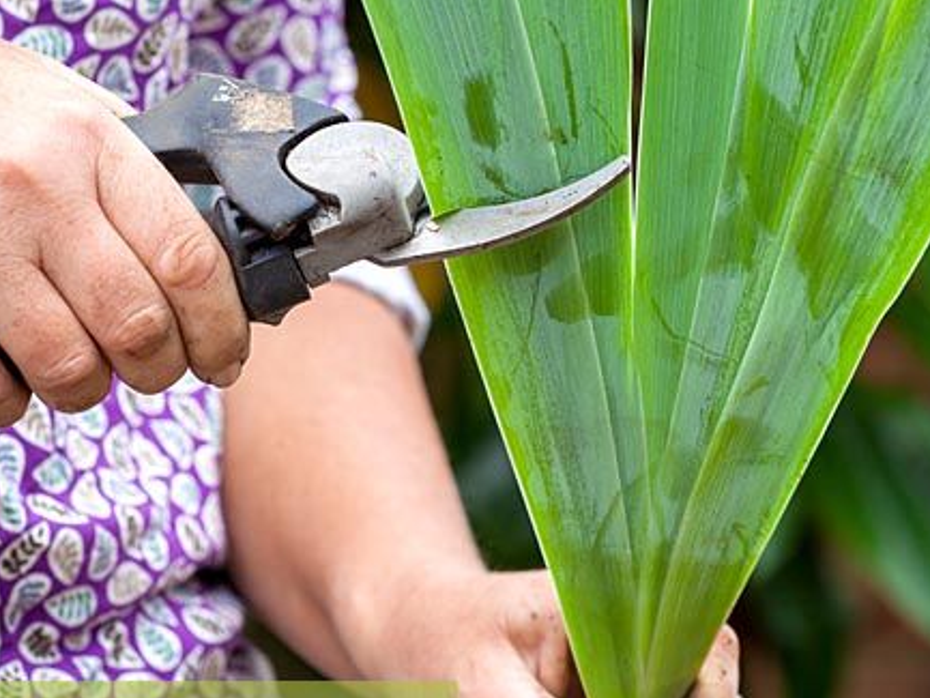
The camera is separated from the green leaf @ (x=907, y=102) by 84.9 cm.
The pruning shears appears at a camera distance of 81.8 cm.
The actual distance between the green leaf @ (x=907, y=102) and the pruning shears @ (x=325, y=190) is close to 16.3 cm.
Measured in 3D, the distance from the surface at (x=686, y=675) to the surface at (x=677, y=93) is 17.3 cm.
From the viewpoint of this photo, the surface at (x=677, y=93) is 88.2 cm away.
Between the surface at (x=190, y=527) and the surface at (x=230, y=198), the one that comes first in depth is the surface at (x=230, y=198).
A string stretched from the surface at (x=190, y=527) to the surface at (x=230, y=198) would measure 20.2 cm.
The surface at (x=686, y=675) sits 91.4 cm from the camera.
